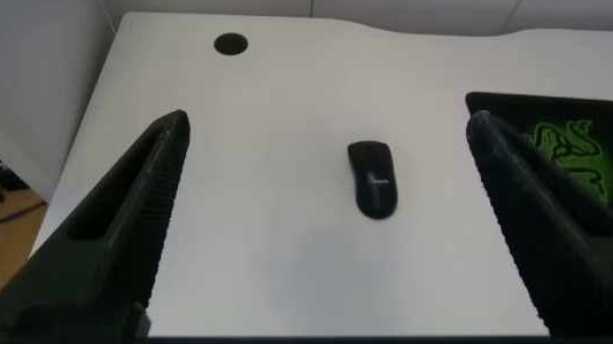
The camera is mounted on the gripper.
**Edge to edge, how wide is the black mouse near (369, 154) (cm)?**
Close to 4.9 cm.

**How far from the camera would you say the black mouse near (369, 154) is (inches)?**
19.3 in or so.

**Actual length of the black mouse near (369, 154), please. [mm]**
Best guess, 103 mm.

